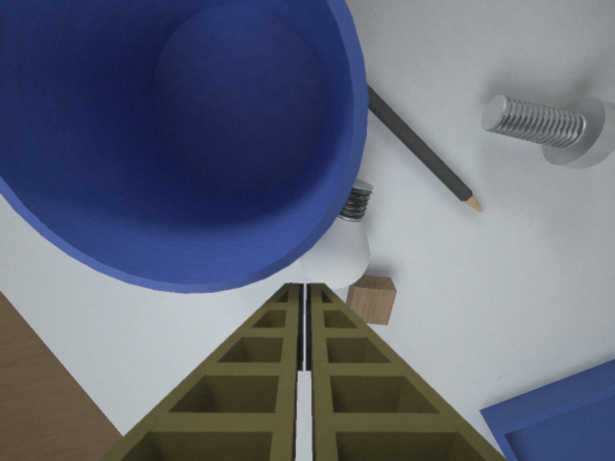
| jaws-to-mug translation (cm; count right and up and forward as positive) | [-6, 4, 7] |
| jaws-to-pencil translation (cm; use signs: + is right and up and forward) | [6, 4, 7] |
| jaws-to-block translation (cm; use signs: + is right and up and forward) | [4, -5, 6] |
| jaws-to-bolt translation (cm; positive means right and up and forward) | [11, 5, 5] |
| jaws-to-surface at [507, 390] translation (cm; use signs: + is right and up and forward) | [15, -14, 7] |
| jaws-to-surface at [365, 34] translation (cm; use signs: + is right and up and forward) | [3, 9, 8] |
| lateral and vertical gripper move to the surface at [211, 77] (cm; count right and up as positive) | [-4, 7] |
